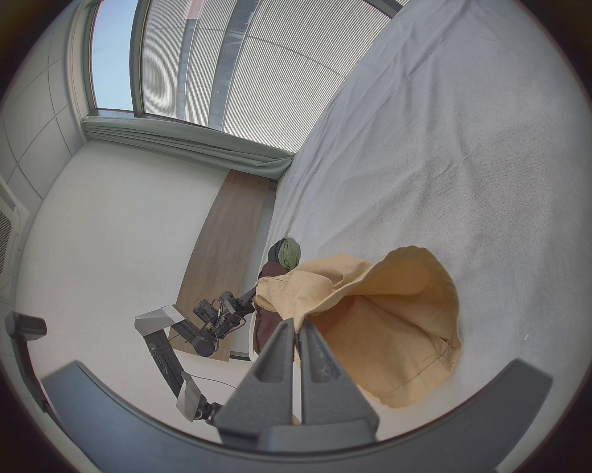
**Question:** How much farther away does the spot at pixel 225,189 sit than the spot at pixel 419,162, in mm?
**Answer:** 1060 mm

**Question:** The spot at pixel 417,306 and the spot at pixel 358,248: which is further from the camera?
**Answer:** the spot at pixel 358,248

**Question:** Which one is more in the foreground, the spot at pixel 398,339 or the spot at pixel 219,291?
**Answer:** the spot at pixel 398,339

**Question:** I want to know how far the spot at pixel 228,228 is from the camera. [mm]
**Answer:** 1138 mm

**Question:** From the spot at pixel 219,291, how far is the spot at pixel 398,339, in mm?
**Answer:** 1018 mm

